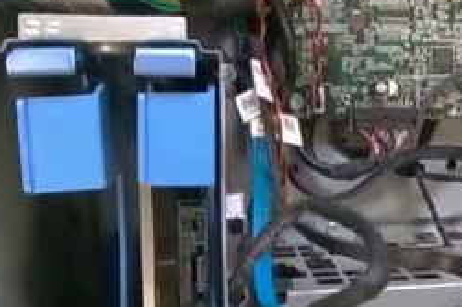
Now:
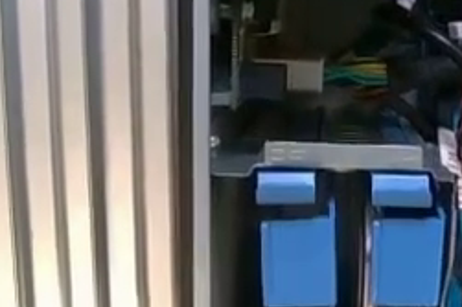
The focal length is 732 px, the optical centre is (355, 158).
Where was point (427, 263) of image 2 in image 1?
[199, 140]
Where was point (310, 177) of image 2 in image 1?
[69, 51]
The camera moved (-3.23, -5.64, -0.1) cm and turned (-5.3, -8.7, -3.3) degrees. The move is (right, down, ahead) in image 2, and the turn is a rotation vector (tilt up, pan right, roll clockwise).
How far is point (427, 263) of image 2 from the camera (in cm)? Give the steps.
Match in image 1: (199, 140)
Lens distortion: small
With the camera's turn undone = (199, 140) rotated by (5.3, 8.7, 3.3) degrees = (315, 67)
Disparity in y = 67 - 263 = -196 px
Pixels from centre = 67 - 158 = -91 px
Depth = (focal length * move down - pixels from centre * move ahead) / disparity = (732 * (-5.64) - (-91) * (-0.1)) / (-196) = (-4128.48 - 9.1) / (-196) = -4137.58 / (-196) = 21.1 cm
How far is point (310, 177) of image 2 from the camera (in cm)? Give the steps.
Match in image 1: (69, 51)
Lens distortion: small
With the camera's turn undone = (69, 51) rotated by (5.3, 8.7, 3.3) degrees = (195, -26)
Disparity in y = -26 - 177 = -203 px
Pixels from centre = -26 - 158 = -184 px
Depth = (focal length * move down - pixels from centre * move ahead) / disparity = (732 * (-5.64) - (-184) * (-0.1)) / (-203) = (-4128.48 - 18.4) / (-203) = -4146.88 / (-203) = 20.4 cm
